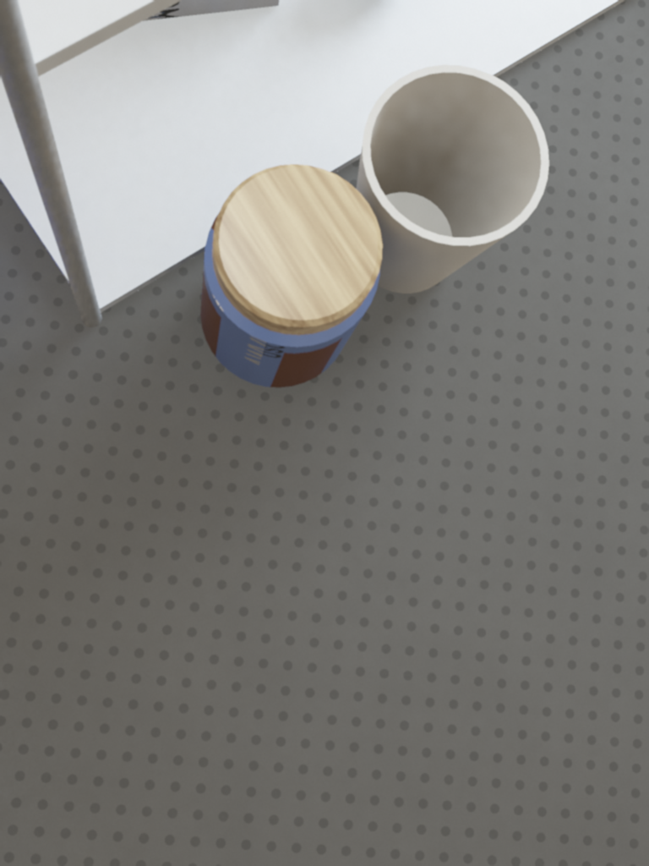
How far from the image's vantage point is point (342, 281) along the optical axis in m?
0.376

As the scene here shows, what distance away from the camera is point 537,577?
18.49 inches

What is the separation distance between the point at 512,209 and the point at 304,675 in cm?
21.1

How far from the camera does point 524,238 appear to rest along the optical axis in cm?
49.6

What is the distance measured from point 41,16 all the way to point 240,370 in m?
0.210

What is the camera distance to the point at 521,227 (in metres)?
0.496

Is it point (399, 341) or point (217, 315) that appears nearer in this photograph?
point (217, 315)

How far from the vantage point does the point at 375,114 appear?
15.45 inches

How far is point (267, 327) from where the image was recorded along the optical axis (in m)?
0.381

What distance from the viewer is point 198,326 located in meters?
0.468

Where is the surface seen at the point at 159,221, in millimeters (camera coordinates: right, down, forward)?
(-73, -94, 466)

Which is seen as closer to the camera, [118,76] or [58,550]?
[58,550]

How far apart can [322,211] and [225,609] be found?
0.175 m

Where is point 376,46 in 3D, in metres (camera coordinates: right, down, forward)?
(0.024, -0.181, 0.495)

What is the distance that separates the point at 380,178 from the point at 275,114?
61mm

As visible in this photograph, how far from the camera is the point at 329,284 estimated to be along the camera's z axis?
375 millimetres

